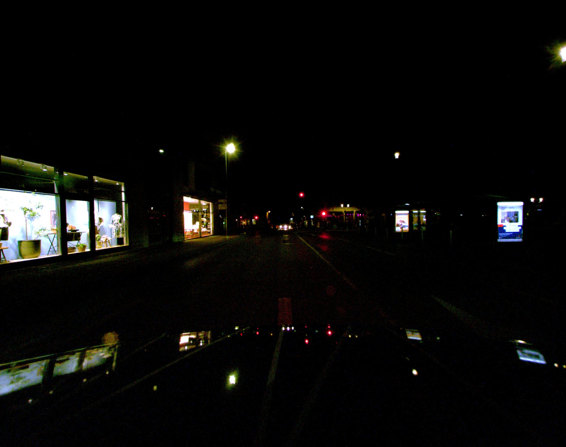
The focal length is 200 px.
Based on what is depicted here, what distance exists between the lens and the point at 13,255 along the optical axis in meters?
6.65

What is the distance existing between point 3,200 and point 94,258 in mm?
3179

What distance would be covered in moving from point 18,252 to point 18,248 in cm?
15

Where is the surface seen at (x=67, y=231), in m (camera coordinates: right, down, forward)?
(-8.61, 0.24, 7.89)

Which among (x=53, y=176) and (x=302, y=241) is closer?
(x=53, y=176)

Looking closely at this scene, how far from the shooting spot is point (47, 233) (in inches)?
295

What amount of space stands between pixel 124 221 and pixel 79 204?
70.8 inches

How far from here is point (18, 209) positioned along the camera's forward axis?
6767 millimetres

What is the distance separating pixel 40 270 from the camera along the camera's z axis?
656cm

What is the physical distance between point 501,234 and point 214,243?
16364 millimetres

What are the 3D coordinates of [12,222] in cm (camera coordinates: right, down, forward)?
(-908, -9, 664)

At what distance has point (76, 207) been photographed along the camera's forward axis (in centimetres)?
860

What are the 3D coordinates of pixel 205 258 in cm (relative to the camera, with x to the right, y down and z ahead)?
(-377, 155, 957)

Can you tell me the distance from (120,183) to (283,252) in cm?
882

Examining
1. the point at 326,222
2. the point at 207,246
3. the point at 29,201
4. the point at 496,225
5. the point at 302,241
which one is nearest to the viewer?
the point at 29,201

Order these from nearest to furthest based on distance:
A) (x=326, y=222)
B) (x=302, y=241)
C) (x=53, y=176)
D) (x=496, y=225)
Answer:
(x=53, y=176) < (x=496, y=225) < (x=302, y=241) < (x=326, y=222)

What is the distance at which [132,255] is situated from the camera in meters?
9.62

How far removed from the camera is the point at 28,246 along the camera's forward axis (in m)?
6.57

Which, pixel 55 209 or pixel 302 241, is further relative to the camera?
pixel 302 241

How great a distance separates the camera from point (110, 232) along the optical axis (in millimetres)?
10166

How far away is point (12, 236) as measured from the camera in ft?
21.8

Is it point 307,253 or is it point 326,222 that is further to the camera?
point 326,222

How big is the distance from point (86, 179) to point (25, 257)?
340 centimetres
